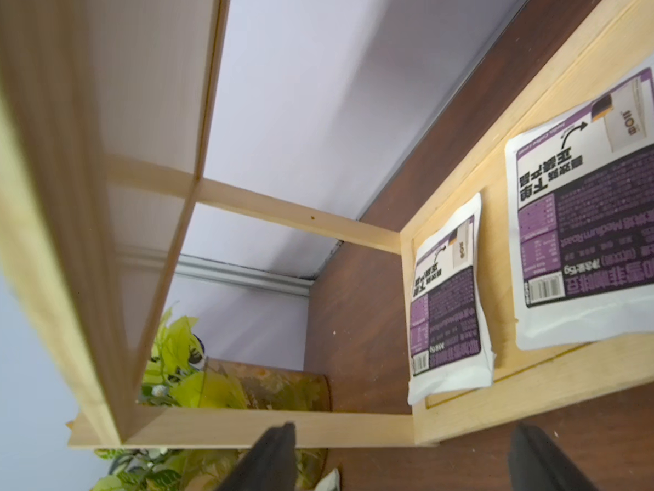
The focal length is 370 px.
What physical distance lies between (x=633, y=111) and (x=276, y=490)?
0.198 metres

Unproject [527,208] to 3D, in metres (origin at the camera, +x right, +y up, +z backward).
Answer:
(0.117, 0.020, -0.198)

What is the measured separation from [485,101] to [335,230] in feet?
0.577

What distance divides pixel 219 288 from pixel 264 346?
0.144 meters

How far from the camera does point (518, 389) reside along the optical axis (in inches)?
7.43

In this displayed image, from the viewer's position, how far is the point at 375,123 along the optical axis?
1.493 ft

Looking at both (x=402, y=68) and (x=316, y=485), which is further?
(x=316, y=485)

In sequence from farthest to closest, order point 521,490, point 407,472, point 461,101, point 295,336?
point 295,336
point 461,101
point 407,472
point 521,490

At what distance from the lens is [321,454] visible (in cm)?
49.7

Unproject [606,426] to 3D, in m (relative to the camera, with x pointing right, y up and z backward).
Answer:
(0.135, -0.081, -0.159)

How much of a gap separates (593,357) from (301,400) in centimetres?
42.3

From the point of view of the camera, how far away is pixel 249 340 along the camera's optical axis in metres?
0.772

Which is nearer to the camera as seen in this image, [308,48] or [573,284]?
[573,284]

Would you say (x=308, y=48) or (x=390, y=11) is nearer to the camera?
(x=390, y=11)

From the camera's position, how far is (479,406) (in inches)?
8.43

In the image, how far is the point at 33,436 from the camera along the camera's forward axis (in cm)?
59.6

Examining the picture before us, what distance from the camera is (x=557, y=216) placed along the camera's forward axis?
6.96 inches

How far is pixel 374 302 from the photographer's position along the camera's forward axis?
0.452m

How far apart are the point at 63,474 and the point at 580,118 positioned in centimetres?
74.1

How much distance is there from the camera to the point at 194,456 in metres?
0.478

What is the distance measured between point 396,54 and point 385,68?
0.020m

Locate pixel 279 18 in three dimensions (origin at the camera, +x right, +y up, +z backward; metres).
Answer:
(-0.042, 0.201, -0.358)

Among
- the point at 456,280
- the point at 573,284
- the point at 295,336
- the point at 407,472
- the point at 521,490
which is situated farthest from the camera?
the point at 295,336
